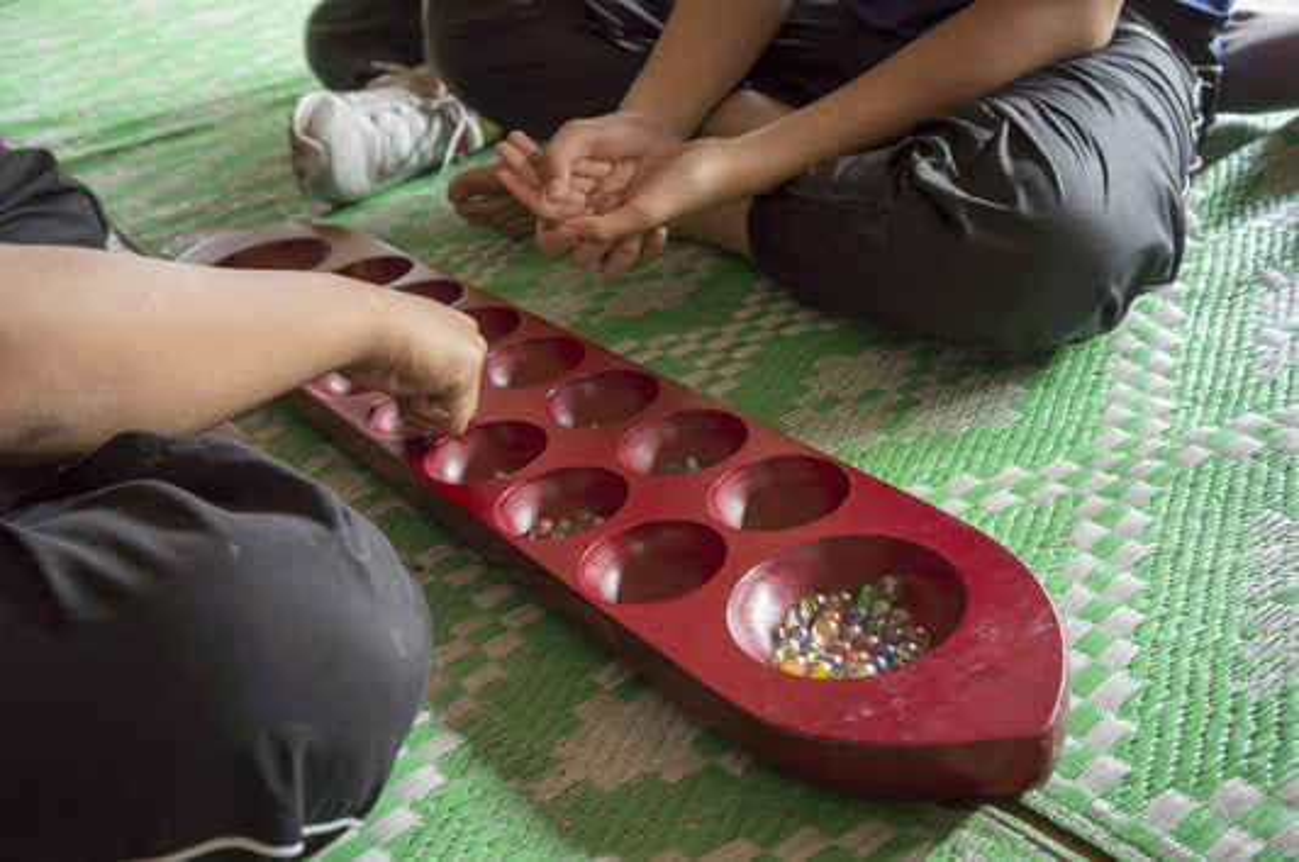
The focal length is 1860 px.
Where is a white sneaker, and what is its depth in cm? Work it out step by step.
Location: (376, 135)
Edges: (293, 157), (469, 113)
Size in pixels = √((469 - 293)² + (157 - 113)²) = 181 px
Real size ≈ 18.0 cm
Distance = focal length × real size / size in pixels = 1860 × 18.0 / 181 = 185.0 cm
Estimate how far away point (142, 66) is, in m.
2.390
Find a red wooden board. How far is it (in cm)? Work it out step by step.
Location: (710, 546)
Edges: (198, 247), (1054, 751)
Size in pixels = √((1054 - 198)² + (751 - 247)²) = 993 px
Real size ≈ 65.4 cm
Distance = focal length × real size / size in pixels = 1860 × 65.4 / 993 = 122.5 cm
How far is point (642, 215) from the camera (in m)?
1.437
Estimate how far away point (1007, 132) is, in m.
1.396
